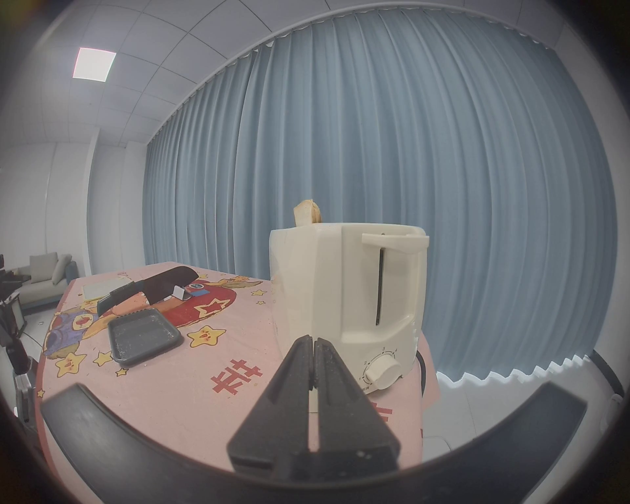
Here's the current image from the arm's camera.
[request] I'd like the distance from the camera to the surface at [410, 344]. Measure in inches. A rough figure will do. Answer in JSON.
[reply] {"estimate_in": 5}
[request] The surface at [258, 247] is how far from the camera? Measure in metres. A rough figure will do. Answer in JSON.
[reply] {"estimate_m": 1.07}
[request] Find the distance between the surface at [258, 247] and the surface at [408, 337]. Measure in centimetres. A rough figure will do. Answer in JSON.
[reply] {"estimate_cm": 104}
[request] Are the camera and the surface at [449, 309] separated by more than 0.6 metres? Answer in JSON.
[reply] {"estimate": true}
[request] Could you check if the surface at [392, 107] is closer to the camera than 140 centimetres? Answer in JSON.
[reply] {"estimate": true}
